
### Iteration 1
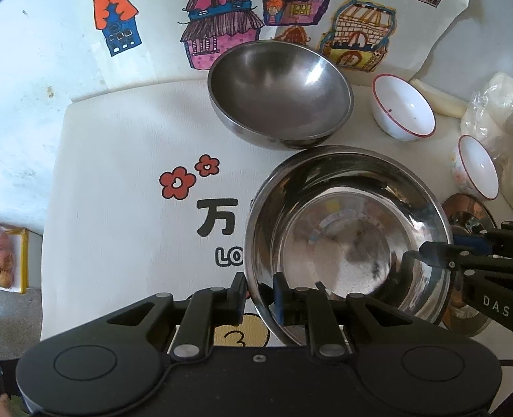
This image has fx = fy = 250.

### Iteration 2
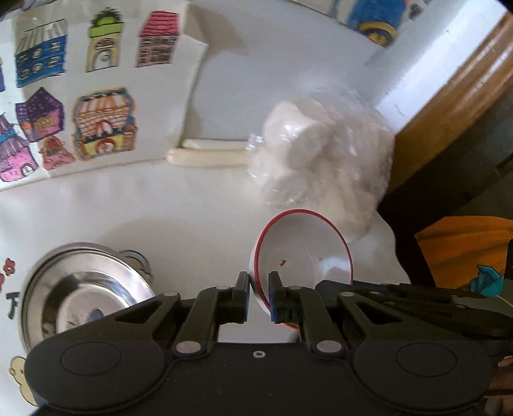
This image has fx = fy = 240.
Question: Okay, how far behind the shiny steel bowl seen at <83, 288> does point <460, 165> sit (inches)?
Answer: about 5.5 inches

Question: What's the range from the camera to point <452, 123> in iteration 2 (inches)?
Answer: about 10.0 inches

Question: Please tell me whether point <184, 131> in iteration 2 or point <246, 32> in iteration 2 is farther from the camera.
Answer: point <184, 131> in iteration 2

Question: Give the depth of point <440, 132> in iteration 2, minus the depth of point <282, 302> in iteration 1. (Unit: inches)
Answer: 7.1 inches

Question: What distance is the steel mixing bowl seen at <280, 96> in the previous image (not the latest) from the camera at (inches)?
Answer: about 8.3 inches

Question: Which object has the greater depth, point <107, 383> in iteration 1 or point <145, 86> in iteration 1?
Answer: point <145, 86> in iteration 1

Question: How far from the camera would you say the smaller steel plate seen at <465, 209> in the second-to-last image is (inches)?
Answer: about 8.0 inches

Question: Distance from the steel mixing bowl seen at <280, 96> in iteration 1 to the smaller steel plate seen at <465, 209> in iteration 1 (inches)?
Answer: about 9.3 inches

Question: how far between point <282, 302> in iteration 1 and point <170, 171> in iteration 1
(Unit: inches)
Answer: about 6.2 inches

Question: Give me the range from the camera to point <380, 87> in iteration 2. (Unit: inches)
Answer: about 12.5 inches

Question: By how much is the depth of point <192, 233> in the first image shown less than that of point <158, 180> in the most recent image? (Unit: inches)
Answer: 3.7 inches

